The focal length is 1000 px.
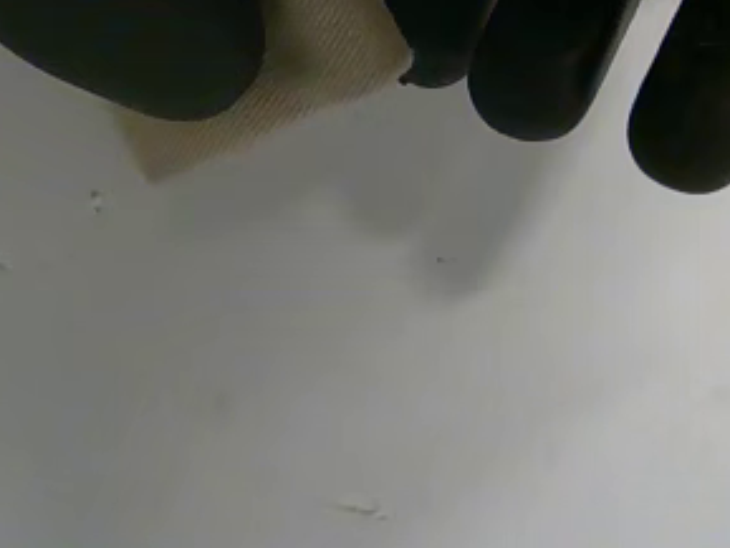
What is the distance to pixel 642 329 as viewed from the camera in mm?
173

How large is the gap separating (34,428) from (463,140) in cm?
7.8

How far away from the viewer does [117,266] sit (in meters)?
0.14

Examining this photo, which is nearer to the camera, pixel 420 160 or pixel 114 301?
pixel 114 301

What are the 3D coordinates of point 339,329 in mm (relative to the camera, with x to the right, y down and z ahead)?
(-4, 8, 149)

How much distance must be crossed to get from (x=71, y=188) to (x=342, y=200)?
0.04 metres

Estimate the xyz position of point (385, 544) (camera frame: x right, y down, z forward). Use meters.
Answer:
(0.003, 0.038, 0.148)

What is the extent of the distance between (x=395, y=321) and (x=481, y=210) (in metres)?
0.02

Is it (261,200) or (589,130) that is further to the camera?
(589,130)

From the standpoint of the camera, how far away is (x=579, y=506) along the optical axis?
16.3 centimetres

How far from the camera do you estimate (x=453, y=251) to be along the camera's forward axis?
6.25 inches

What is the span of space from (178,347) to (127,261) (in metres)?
0.01

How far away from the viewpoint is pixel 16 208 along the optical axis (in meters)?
0.13

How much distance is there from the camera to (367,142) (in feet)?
0.51

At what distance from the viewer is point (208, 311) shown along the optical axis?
14.1cm

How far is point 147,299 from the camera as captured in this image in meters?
0.14

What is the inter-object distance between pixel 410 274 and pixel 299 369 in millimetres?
23

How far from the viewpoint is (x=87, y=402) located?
0.13 metres

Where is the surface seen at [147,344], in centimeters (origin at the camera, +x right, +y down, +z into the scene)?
(-2.9, 0.9, 13.7)

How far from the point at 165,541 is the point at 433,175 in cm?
6.7
